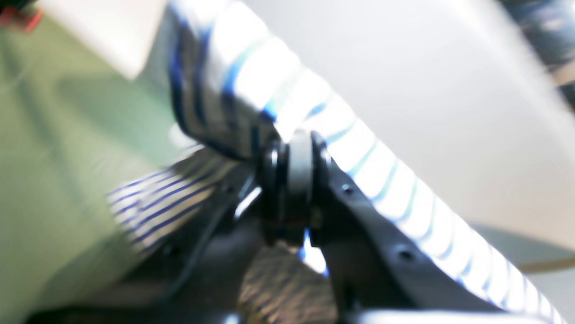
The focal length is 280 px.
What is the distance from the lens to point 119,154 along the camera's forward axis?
17.68 inches

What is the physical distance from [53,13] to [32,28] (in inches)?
1.99

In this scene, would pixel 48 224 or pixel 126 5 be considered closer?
pixel 48 224

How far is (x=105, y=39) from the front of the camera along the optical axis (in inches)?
20.32

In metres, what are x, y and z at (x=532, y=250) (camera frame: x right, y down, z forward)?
(0.445, 0.161, 0.491)

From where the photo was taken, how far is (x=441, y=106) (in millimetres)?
359

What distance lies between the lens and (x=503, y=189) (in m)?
0.422

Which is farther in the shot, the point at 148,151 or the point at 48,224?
the point at 148,151

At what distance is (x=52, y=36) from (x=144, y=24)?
6.54 inches

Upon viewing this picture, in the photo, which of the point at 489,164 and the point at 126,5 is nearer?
the point at 489,164

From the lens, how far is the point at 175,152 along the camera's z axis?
0.507m

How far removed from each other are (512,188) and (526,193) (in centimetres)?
2.3

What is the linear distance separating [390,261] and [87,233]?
449 mm

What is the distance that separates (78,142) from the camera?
423 mm

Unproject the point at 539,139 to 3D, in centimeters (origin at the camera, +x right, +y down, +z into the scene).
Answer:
(32.9, -2.9, 35.5)

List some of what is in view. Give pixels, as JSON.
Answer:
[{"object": "t-shirt", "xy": [242, 76]}]

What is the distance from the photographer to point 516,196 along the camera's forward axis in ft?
1.386

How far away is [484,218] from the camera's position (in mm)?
471
